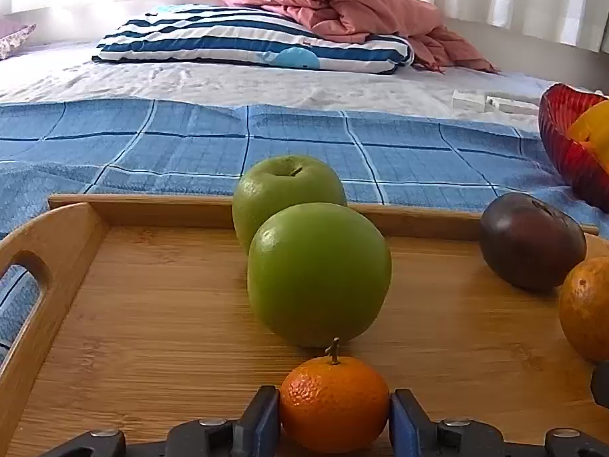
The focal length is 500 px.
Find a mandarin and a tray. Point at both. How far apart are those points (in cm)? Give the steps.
Mandarin: pixel (335, 404), depth ~ 14.4 cm
Tray: pixel (180, 327), depth ~ 21.2 cm
Difference in the image plane ~ 7.0 cm
Depth difference = 21.2 - 14.4 = 6.8 cm
Straight-line distance = sqrt(difference in the image plane**2 + depth difference**2) = sqrt(7.0**2 + 6.8**2) = 9.8 cm
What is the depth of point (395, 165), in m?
0.448
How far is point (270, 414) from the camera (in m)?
0.129
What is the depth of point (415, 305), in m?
0.250
